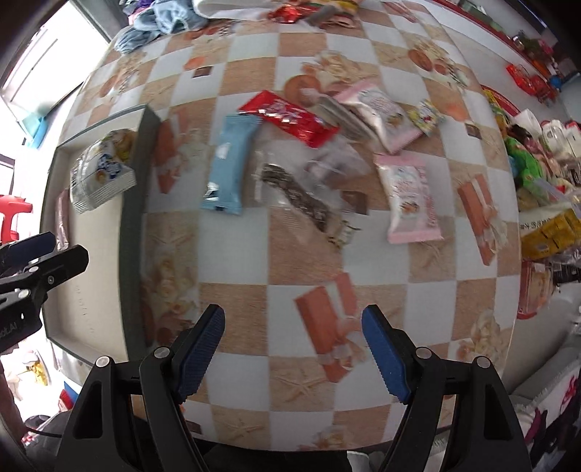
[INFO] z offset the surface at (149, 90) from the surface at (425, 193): 2.5 centimetres.
